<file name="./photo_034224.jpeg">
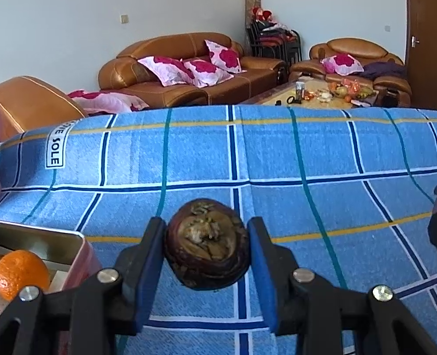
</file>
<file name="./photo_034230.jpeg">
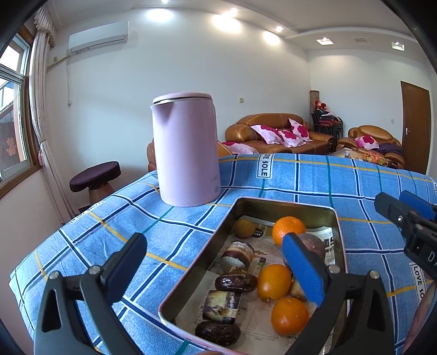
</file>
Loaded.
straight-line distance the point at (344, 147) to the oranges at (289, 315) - 338.5 centimetres
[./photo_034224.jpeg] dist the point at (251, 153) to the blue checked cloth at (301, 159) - 6.0 centimetres
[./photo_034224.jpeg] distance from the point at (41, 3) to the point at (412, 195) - 245.6 centimetres
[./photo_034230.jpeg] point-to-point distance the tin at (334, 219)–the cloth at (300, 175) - 17.4 centimetres
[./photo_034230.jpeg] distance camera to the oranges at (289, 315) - 9.3 centimetres
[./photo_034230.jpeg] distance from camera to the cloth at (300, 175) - 33.3 centimetres
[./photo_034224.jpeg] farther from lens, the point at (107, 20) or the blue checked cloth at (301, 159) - The point at (107, 20)
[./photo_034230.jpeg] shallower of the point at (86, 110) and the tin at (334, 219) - The tin at (334, 219)
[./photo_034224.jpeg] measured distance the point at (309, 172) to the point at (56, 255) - 27.1 centimetres
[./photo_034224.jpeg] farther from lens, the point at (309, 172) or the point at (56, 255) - The point at (309, 172)
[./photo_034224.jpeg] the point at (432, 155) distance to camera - 29.5 centimetres
